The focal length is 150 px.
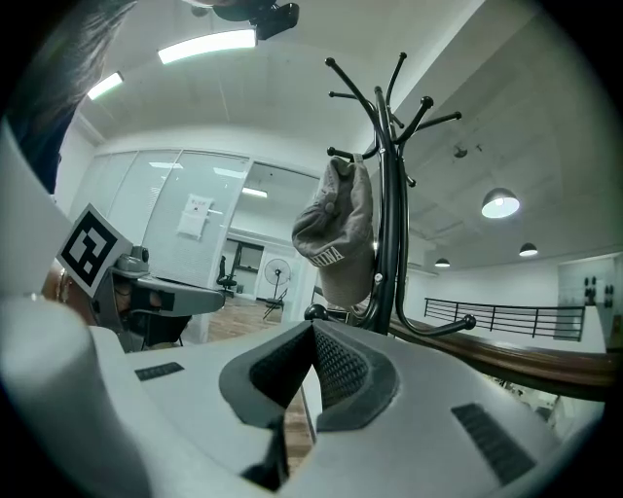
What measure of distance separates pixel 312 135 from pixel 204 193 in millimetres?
1642

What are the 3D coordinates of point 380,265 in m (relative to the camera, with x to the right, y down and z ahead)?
(0.103, 0.026, 0.210)

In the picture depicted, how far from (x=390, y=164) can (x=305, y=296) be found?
4.663 feet

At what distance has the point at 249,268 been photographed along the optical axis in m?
4.574

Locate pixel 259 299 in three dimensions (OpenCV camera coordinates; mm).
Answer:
(-1625, 1583, 4269)

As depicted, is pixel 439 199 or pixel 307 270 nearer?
pixel 307 270

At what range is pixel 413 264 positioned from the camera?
3.571m

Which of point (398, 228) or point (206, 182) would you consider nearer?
point (398, 228)

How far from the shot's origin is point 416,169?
2.139 m

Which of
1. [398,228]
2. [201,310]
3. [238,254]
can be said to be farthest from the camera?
[238,254]

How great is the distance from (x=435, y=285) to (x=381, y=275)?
6.600 m

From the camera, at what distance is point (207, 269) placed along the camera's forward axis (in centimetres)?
136.1

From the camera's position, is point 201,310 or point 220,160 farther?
point 220,160

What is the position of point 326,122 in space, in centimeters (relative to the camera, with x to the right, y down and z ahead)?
(21.6, -187.7, 179.4)

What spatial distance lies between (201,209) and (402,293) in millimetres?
1917

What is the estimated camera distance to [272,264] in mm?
4132

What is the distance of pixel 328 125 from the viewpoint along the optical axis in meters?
1.826

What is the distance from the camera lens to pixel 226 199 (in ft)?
4.923

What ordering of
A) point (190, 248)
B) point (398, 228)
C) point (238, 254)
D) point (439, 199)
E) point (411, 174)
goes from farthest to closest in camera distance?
1. point (238, 254)
2. point (439, 199)
3. point (411, 174)
4. point (190, 248)
5. point (398, 228)

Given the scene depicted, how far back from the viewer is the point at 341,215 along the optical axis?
0.237m

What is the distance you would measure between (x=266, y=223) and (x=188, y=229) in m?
2.618

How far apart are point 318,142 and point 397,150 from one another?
2.042 m

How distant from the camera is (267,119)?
1713mm
